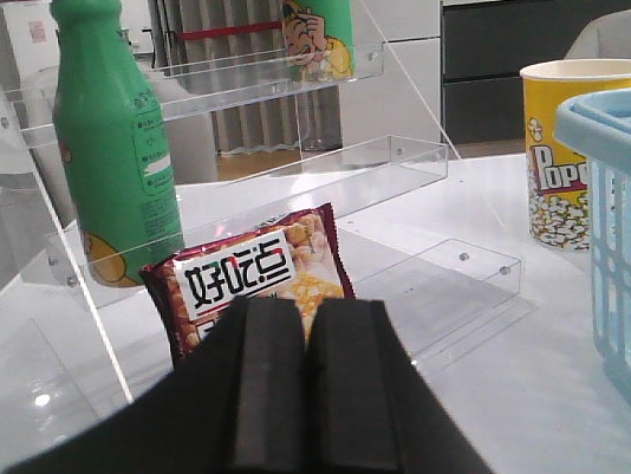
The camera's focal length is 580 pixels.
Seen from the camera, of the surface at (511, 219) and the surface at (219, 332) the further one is the surface at (511, 219).
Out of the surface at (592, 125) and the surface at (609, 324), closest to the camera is the surface at (592, 125).
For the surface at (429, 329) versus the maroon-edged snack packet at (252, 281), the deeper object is the surface at (429, 329).
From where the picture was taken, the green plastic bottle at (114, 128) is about 34.2 centimeters away.
